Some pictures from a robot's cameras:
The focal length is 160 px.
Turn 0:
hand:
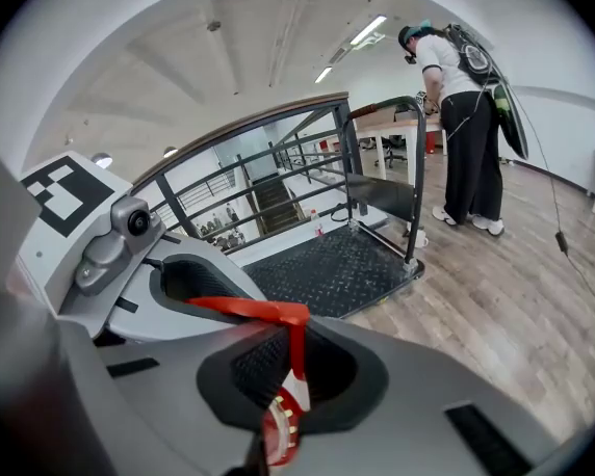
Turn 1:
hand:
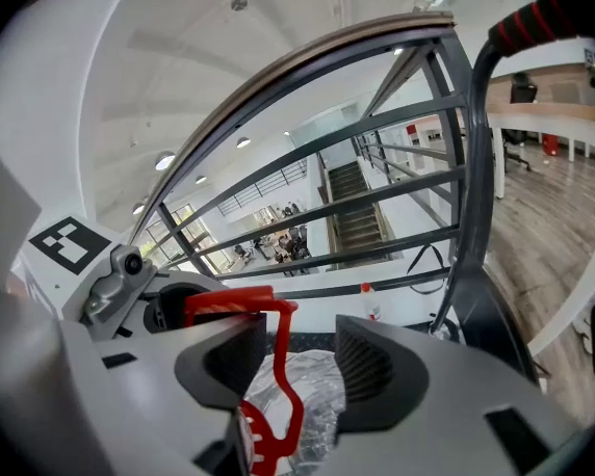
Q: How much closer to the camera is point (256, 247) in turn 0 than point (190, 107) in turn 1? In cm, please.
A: 185.4
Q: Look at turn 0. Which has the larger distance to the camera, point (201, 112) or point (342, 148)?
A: point (201, 112)
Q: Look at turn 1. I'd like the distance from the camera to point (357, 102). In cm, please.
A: 427.3
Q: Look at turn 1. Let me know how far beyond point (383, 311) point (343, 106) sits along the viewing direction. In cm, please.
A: 409.1
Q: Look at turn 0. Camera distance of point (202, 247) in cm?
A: 12.5
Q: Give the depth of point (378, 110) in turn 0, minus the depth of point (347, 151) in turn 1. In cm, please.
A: -501.0
